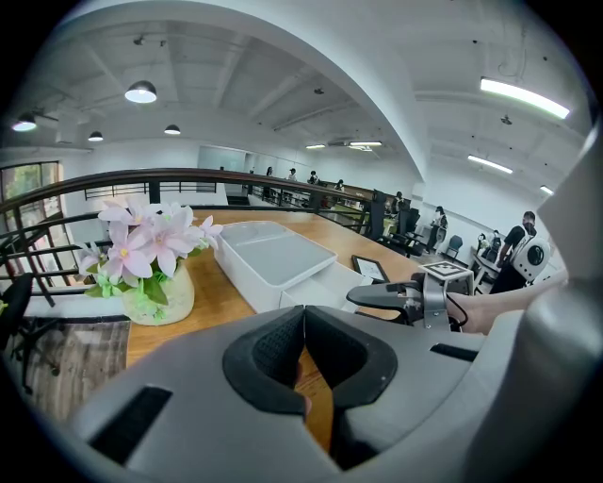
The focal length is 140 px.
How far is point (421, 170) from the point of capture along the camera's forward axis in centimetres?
317.0

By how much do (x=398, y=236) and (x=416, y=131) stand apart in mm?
2618

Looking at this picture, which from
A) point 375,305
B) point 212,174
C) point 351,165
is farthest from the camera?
point 351,165

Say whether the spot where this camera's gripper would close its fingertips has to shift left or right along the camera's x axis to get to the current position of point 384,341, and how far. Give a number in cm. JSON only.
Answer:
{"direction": "right", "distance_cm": 3.3}

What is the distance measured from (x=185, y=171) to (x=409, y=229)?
18.507 ft

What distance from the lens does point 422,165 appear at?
10.238ft

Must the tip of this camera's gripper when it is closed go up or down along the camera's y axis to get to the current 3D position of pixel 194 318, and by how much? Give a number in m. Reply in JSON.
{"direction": "down", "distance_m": 0.078}

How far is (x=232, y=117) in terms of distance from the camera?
12.184 ft

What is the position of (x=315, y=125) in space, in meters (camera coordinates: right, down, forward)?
(0.497, -4.188, 4.412)

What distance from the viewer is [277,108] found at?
3538 millimetres

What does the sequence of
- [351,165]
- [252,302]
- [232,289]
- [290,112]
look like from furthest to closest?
[351,165] > [290,112] > [232,289] > [252,302]

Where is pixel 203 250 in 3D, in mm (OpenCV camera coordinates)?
(-284, 32, 367)

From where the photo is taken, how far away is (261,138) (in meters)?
4.80

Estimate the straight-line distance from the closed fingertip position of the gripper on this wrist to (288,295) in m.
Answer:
0.09

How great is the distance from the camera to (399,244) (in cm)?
195.4

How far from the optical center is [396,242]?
1885mm

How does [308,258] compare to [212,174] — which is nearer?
[308,258]

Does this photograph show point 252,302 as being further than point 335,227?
No

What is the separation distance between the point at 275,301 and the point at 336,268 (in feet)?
0.55

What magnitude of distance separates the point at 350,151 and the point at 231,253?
6544 millimetres

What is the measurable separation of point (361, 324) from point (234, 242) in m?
0.28

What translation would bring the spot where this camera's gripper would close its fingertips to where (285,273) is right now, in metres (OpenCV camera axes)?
(-0.035, 0.002, 0.119)

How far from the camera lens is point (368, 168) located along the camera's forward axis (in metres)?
4.95

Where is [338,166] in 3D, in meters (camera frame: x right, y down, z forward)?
(1.582, -3.122, 5.583)

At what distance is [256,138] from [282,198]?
2.85 meters

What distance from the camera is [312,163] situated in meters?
5.86

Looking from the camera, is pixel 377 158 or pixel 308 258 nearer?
pixel 308 258
